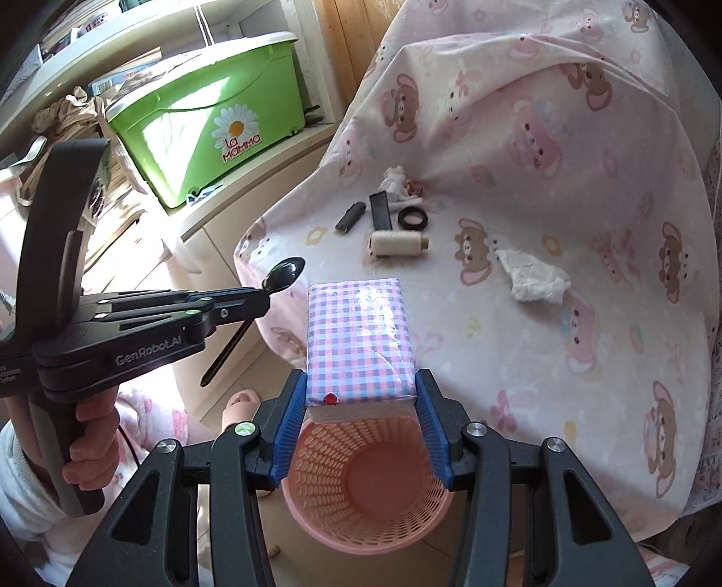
Of the green bin and the spoon, the more remote from the camera is the green bin.
The span of the pink checked tissue pack from edge to edge is 5 cm.
The crumpled white tissue at (534,280) and the green bin at (208,113) are 58 cm apart.
The estimated distance from the spoon at (284,273) to the pink checked tissue pack at (358,339) is 9 cm.
The image puts the crumpled white tissue at a depth of 19 cm.
The camera is separated from the pink checked tissue pack by 13 cm.
